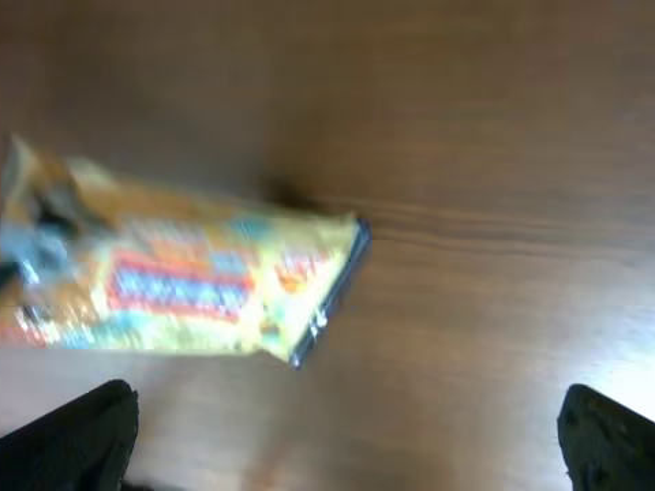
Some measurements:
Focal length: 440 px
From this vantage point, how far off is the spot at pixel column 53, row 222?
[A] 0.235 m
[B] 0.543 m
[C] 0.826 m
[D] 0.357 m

A

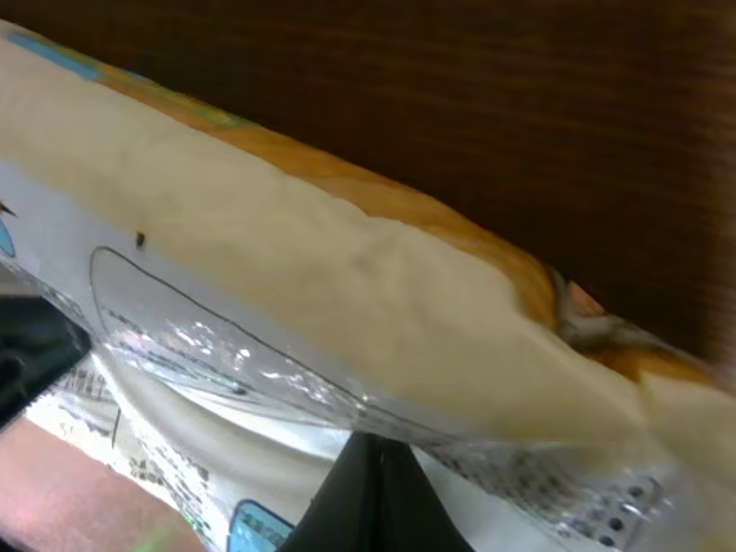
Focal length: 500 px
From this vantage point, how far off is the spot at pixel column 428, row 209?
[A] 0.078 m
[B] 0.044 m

A

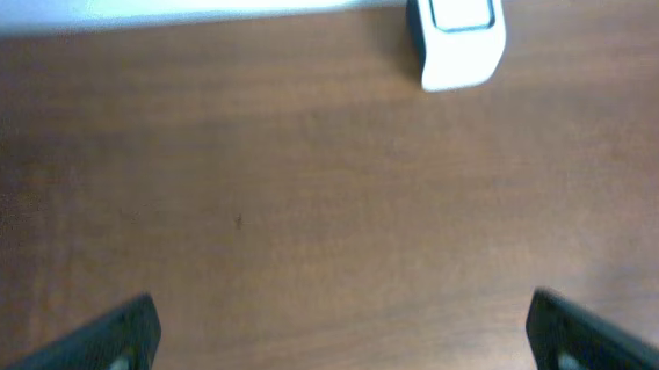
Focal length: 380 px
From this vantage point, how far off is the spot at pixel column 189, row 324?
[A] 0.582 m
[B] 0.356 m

B

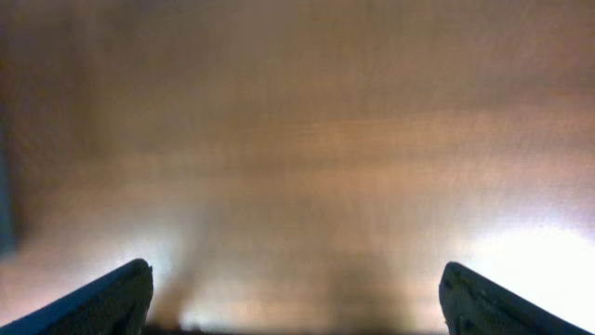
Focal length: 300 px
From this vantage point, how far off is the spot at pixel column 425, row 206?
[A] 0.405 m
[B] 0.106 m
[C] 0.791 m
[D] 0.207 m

A

